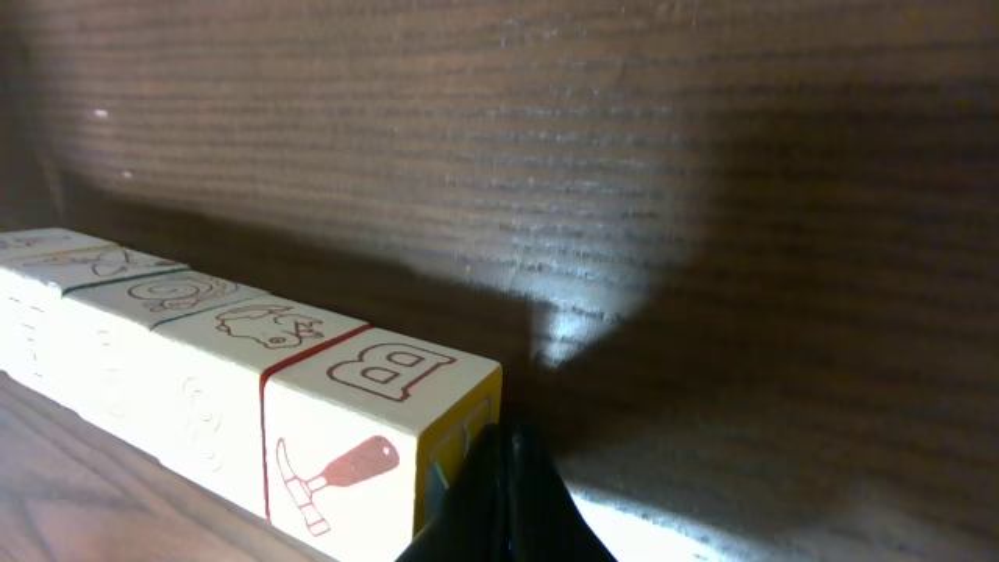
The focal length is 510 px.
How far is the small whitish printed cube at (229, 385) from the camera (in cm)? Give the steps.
Physical size: about 3.9 cm
Endpoints: (182, 473), (276, 299)
Size in the image = sqrt((276 - 182)^2 + (473 - 299)^2) = 198 px
Distance = focal length * physical size / size in the image = 510 * 3.9 / 198 = 10.0 cm
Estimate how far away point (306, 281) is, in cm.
11.3
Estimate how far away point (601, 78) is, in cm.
7.7
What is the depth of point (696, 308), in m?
0.078
